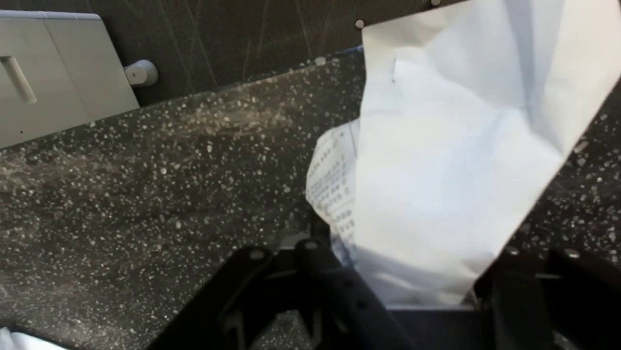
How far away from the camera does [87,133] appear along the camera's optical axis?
7.38 inches

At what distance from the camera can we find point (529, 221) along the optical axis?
0.156 meters

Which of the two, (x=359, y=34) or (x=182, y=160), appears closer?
(x=182, y=160)

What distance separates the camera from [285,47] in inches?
39.46

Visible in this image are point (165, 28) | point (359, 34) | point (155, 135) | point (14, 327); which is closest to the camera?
point (155, 135)

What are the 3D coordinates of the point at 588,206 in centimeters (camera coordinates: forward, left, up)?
(14.7, -11.4, -1.2)

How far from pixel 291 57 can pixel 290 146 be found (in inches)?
35.67

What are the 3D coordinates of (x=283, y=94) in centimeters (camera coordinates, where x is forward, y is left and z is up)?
(15.6, 1.3, 3.6)

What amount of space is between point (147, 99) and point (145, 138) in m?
1.102

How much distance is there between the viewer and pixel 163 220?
0.198 meters

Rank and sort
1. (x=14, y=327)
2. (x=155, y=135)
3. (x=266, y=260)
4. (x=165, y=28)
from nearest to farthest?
(x=266, y=260), (x=155, y=135), (x=14, y=327), (x=165, y=28)

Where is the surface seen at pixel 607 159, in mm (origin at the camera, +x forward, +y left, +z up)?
(139, -114, 7)

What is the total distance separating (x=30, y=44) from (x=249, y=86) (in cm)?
94.7

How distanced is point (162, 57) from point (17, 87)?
1.316ft

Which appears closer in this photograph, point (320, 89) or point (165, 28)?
point (320, 89)

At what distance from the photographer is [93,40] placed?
1000 millimetres

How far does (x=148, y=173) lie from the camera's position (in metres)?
0.188

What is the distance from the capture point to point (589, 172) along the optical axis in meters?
0.142

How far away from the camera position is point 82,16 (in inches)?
38.64

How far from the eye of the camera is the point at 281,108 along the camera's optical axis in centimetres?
15.9

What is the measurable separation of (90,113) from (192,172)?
0.938 metres

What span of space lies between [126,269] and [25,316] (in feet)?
0.372
